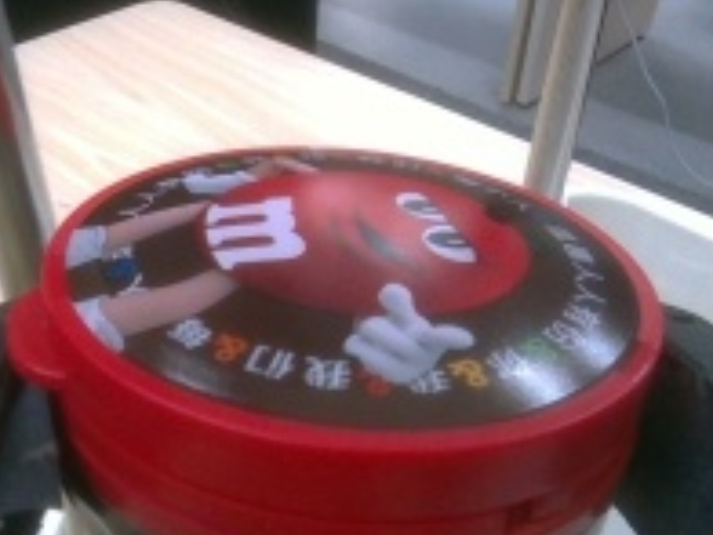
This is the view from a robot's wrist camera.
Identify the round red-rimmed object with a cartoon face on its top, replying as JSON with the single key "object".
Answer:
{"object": "candy container"}
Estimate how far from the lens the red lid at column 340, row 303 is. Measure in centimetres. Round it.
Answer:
roughly 7 centimeters
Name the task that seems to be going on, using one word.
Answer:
Grasping
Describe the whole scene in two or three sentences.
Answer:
A round red container with a dark brown top sits close to the camera, decorated with a smiling red M&M's character and Chinese characters. Behind it is a light wood-grained tabletop, with a grey floor beyond. Metallic posts rise on the left and right sides of the view.
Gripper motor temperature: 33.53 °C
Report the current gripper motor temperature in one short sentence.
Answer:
The gripper motor temperature is 33.53 °C.
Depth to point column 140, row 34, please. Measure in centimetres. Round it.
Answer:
roughly 53 centimeters
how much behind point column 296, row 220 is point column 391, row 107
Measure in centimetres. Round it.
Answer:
roughly 37 centimeters
